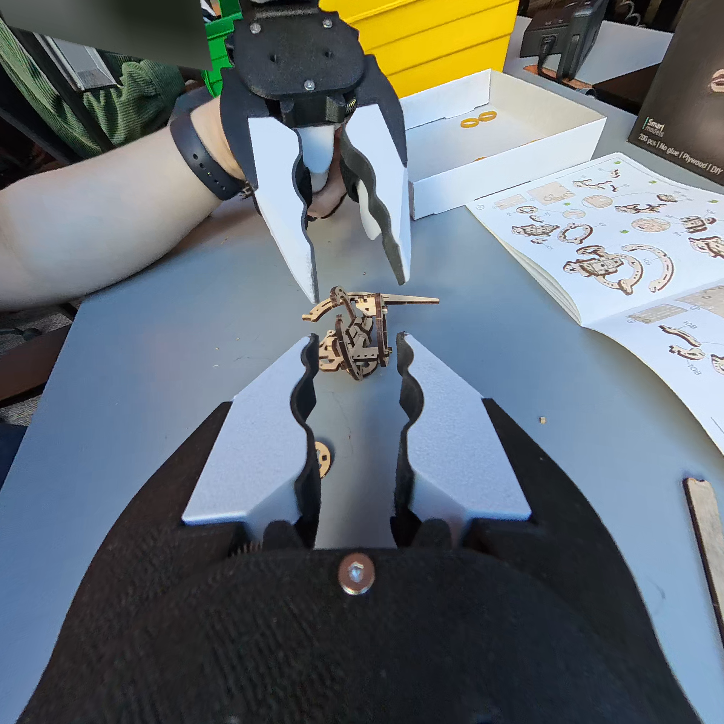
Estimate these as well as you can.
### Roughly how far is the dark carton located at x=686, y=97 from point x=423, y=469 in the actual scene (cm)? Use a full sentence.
Measured point to point, the dark carton located at x=686, y=97 and point x=423, y=469 are 35.6 cm apart.

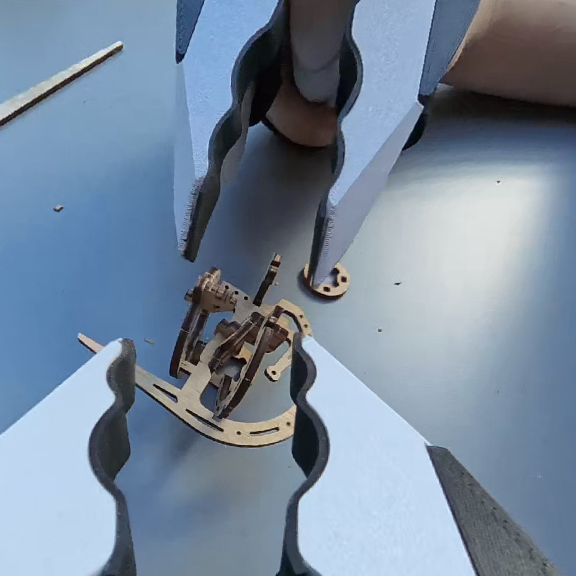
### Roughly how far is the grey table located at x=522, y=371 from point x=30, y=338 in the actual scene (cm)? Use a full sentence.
Measured point to point, the grey table located at x=522, y=371 and point x=30, y=338 are 21.4 cm apart.

